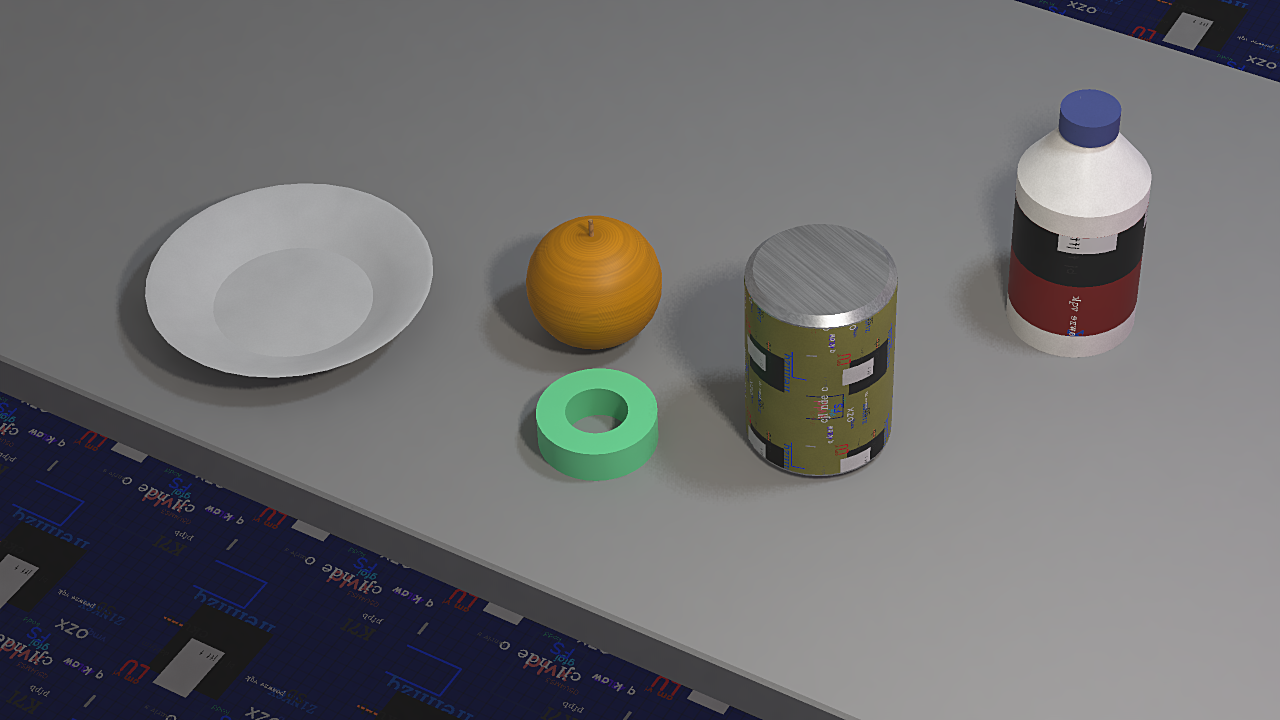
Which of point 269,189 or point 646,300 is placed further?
point 269,189

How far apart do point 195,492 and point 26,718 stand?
276mm

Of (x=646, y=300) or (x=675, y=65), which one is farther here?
(x=675, y=65)

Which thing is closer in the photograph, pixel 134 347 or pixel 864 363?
pixel 864 363

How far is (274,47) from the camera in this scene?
1.696 meters

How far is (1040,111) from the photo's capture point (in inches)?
64.20

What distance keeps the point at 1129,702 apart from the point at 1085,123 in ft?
0.944

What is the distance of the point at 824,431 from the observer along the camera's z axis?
1402 mm

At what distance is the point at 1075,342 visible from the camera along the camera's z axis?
147.8 centimetres

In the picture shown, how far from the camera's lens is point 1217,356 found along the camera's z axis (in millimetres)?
1482

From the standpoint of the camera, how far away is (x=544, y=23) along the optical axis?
5.593ft

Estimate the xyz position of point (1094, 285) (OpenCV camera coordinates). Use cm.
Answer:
(23.1, -3.8, 145.0)

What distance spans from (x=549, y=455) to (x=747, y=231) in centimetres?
20.4

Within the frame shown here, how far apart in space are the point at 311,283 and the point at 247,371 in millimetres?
90

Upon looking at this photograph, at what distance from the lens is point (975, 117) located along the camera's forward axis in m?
1.629

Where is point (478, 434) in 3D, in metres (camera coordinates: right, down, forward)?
(-0.083, 0.038, 1.458)

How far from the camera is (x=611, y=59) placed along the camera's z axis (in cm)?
167.8

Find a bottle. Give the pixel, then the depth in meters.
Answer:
(1078, 232), 1.426 meters
